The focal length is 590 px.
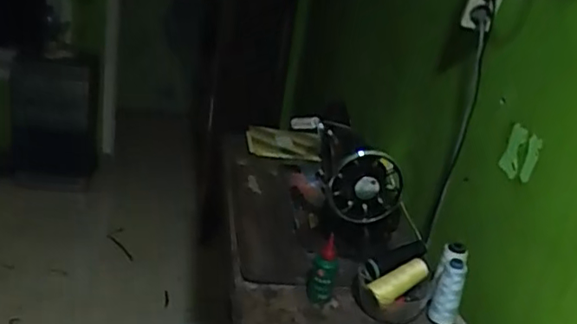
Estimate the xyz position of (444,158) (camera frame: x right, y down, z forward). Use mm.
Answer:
(298, -7, 1128)

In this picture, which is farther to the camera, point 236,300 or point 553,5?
point 236,300

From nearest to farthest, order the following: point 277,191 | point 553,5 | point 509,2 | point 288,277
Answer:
point 553,5 < point 509,2 < point 288,277 < point 277,191

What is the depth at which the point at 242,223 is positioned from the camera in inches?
45.37

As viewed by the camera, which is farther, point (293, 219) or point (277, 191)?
point (277, 191)

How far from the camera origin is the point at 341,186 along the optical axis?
0.980m

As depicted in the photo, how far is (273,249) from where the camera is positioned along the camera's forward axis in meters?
1.042

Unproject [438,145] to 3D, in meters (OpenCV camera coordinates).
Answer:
(0.305, -0.033, 1.194)

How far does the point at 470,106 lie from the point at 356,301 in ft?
1.257

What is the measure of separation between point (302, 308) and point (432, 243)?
321 millimetres

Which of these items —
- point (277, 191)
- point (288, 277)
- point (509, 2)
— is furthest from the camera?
point (277, 191)

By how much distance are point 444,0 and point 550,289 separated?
0.594 meters

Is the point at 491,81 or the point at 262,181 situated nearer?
the point at 491,81

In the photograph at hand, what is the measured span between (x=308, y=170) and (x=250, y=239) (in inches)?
14.69

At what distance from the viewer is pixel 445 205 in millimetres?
1092

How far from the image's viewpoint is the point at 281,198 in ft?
4.116

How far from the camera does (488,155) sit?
3.297ft

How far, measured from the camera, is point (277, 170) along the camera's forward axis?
1.351 meters

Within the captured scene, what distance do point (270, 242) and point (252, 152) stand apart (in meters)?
0.376

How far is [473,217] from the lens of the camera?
1053 mm

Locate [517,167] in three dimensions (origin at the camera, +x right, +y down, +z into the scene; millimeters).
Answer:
(355, 9, 909)

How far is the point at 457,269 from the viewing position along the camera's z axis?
91.8 cm

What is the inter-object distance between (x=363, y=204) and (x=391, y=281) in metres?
0.141
